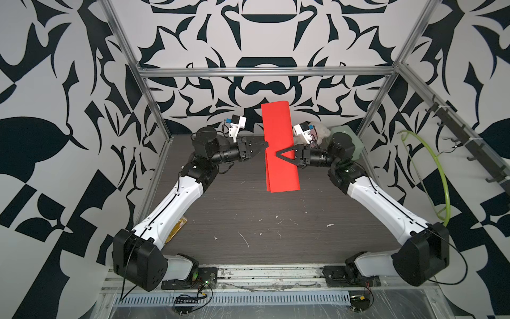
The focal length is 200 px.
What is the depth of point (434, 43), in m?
0.77
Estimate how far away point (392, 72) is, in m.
0.93
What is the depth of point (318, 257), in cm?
80.5
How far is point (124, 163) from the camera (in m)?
0.87
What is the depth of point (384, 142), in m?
1.03
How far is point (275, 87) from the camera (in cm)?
101.9
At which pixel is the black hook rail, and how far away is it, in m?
(501, 172), 0.506 m
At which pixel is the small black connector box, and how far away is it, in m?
(357, 302), 0.727 m
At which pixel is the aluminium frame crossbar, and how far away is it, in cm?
(388, 71), 94.8 cm
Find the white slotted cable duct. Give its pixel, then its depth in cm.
(315, 298), 71.8 cm
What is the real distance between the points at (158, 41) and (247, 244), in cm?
92.3
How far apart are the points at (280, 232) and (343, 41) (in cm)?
85.7
